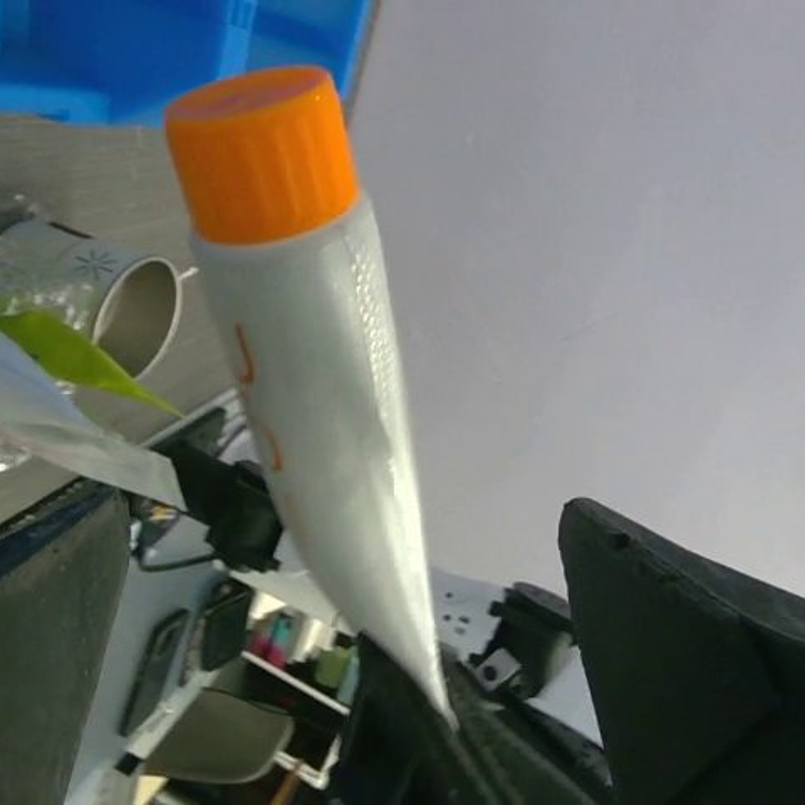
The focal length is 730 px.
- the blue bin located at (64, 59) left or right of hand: left
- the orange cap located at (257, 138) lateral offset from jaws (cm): 1.1 to the left
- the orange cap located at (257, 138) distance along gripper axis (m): 0.014
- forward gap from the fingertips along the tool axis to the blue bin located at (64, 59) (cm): 27.6
